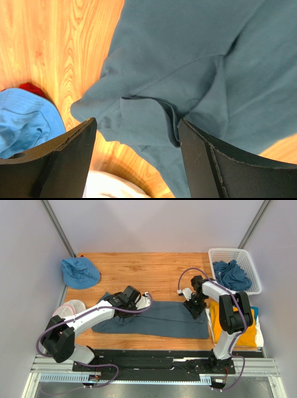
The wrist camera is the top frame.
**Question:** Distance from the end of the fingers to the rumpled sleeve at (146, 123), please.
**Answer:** 90 millimeters

